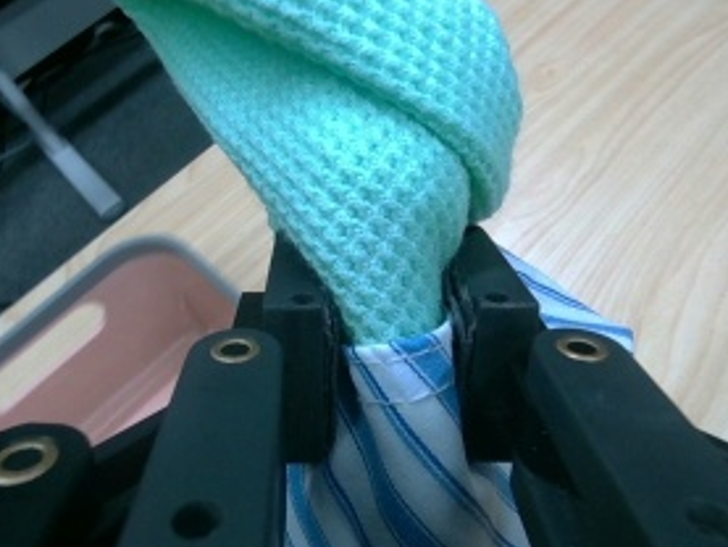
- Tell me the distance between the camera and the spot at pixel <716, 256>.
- Around 32.9 cm.
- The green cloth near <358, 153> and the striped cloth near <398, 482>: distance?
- Around 5.0 cm.
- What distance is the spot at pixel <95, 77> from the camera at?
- Around 185.8 cm.
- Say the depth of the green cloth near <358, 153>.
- Around 8.2 cm.
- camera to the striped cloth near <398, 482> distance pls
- Around 8.9 cm.
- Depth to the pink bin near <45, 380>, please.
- Around 30.5 cm.
